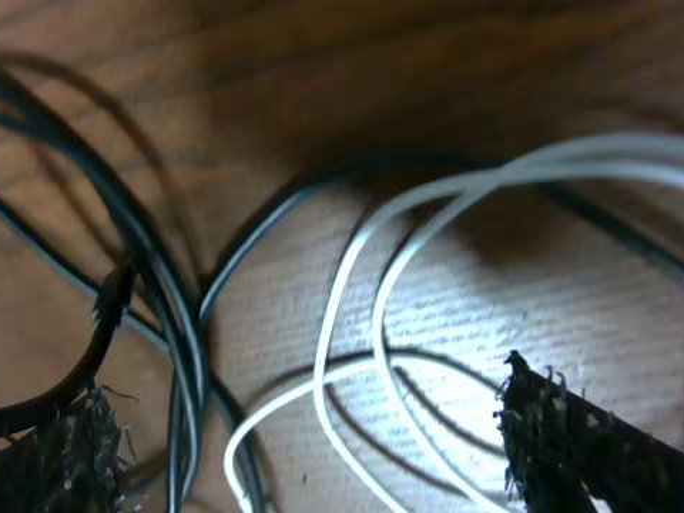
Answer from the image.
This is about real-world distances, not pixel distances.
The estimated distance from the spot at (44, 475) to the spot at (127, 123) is 3.8 in.
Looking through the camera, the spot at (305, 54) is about 4.4 in away.
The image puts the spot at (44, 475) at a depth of 2.4 in.
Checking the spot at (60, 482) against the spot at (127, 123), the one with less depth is the spot at (60, 482).
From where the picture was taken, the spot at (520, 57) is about 4.2 in away.
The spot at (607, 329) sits 4.8 in from the camera.
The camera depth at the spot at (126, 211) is 5.2 in.
